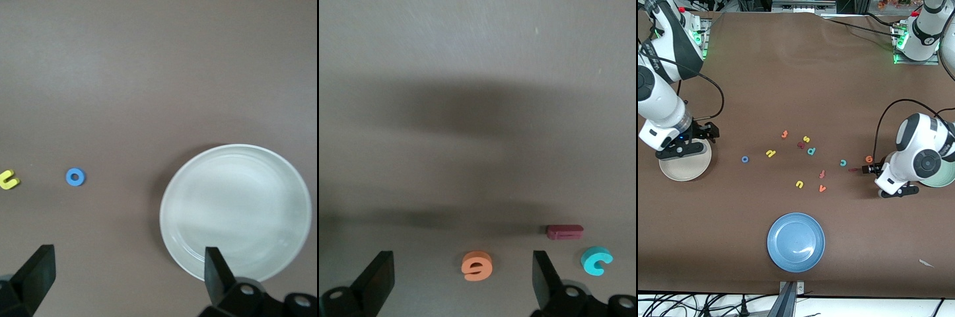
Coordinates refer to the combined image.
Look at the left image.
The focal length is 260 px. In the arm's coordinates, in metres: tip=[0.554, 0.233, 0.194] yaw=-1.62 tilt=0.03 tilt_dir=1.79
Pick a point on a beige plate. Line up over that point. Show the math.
Beige plate: pixel (237, 208)
Where the gripper would land: (144, 184)
Gap right in the picture ≈ 0.130 m
Gap up in the picture ≈ -0.035 m
Picture right, in the arm's axes = (cos(yaw), sin(yaw)) = (cos(-1.62), sin(-1.62)) = (-0.049, -0.999)
Picture up, in the arm's axes = (-sin(yaw), cos(yaw)) = (0.999, -0.049)
Move = gap right · picture right + gap up · picture up = 0.130 · (-0.049, -0.999) + (-0.035) · (0.999, -0.049) = (-0.041, -0.128) m
Goal = tip + move = (0.554, 0.233) + (-0.041, -0.128) = (0.513, 0.105) m
Distance to move = √((-0.041)² + (-0.128)²) = 0.134 m
Lined up to begin with (within 0.02 m)? 0.134 ≥ 0.02, so no
